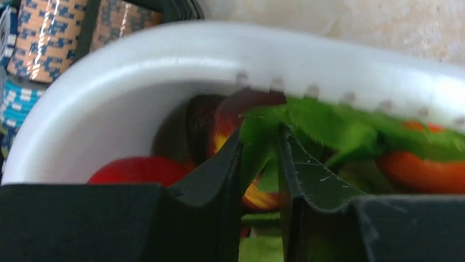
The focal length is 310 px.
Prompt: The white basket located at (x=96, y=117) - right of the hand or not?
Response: no

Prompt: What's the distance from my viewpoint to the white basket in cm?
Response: approx. 12 cm

